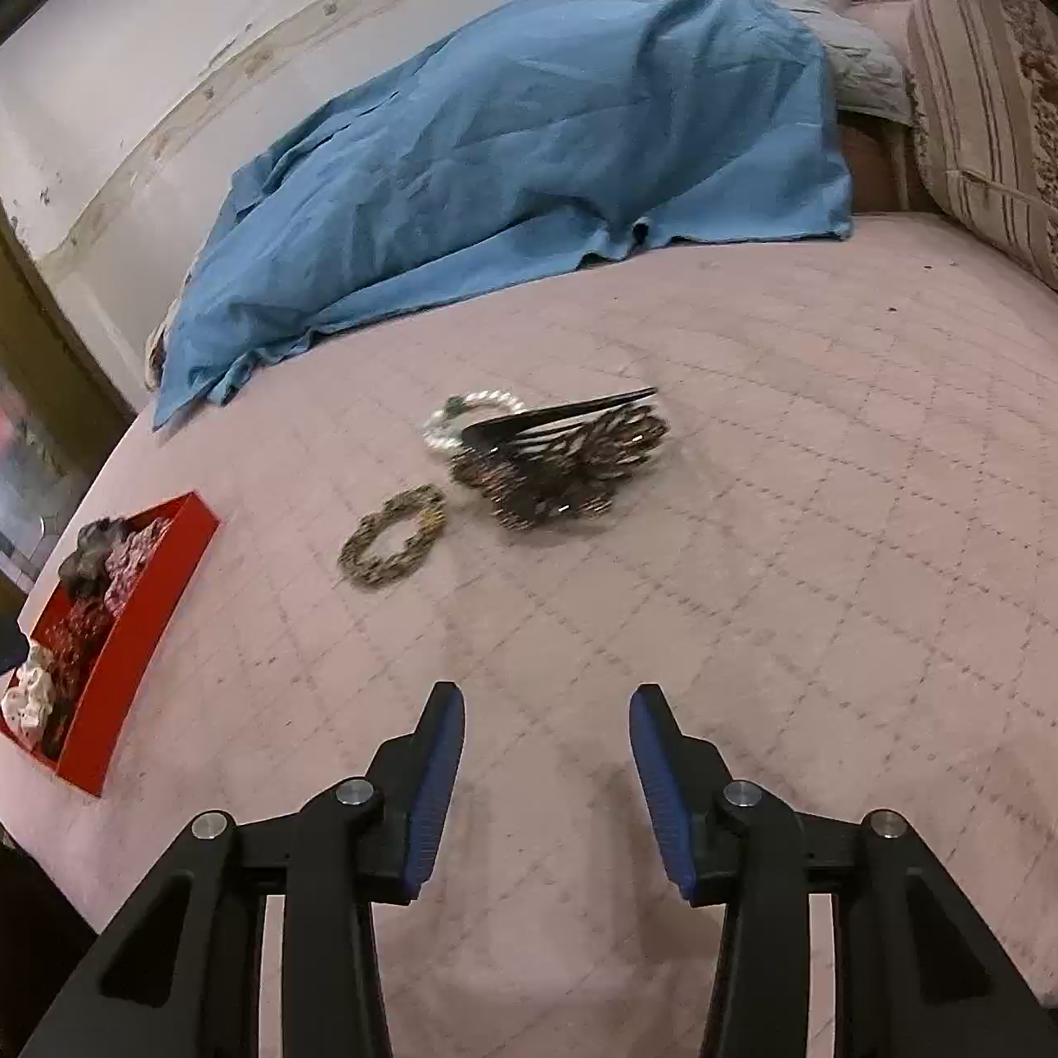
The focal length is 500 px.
How long is the dark hair clip at pixel (546, 463) physically?
[a] 59mm
[b] 96mm
[c] 155mm
[d] 36mm
-> [b]
Tell me the distance from the viewpoint to the blue garment at pixel (555, 134).
[a] 370mm
[b] 784mm
[c] 3516mm
[d] 1660mm
-> [a]
Depth of the dark hair clip at pixel (546, 463) from the viewer?
[a] 48mm
[b] 99mm
[c] 422mm
[d] 204mm
-> [d]
Tell me how wide the dark hair clip at pixel (546, 463) is.
[a] 6mm
[b] 50mm
[c] 12mm
[d] 24mm
-> [b]
I want to know how far the red tray at pixel (123, 659) is from the camera.
[a] 69mm
[b] 236mm
[c] 157mm
[d] 104mm
-> [b]
